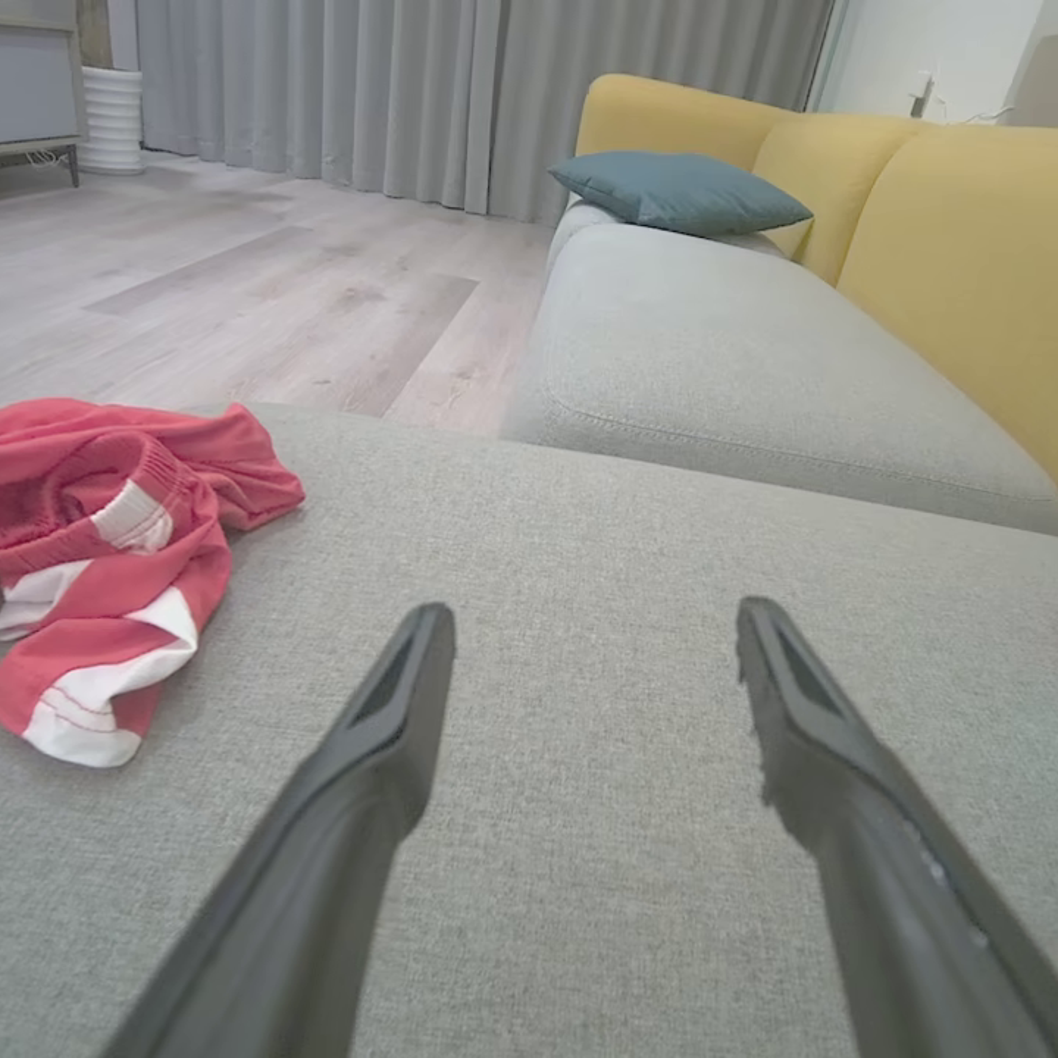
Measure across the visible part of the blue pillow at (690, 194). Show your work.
Actual size ≈ 55.1 cm
Endpoints: (566, 188), (797, 200)
Size in the image = √((797 - 566)² + (200 - 188)²) = 231 px
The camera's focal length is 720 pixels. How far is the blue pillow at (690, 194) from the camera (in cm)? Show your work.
Distance = focal length × actual size / size in the image = 720 × 55.1 / 231 = 171.7 cm
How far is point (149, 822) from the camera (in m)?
0.204
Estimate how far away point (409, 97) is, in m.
3.228
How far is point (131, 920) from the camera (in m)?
0.183
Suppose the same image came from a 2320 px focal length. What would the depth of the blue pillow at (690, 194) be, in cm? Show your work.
Distance = focal length × actual size / size in the image = 2320 × 55.1 / 231 = 553.4 cm
